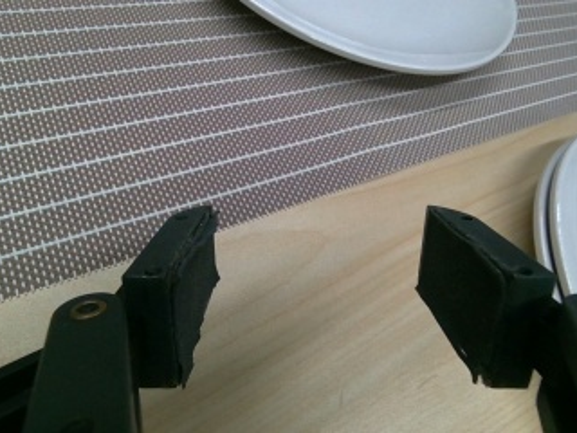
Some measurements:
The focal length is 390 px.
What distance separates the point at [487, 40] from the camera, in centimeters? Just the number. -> 21.2
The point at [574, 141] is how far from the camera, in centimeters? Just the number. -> 17.4
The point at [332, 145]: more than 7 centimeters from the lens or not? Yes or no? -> yes
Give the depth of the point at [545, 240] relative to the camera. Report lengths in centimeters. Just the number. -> 14.7
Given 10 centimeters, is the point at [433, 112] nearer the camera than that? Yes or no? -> no
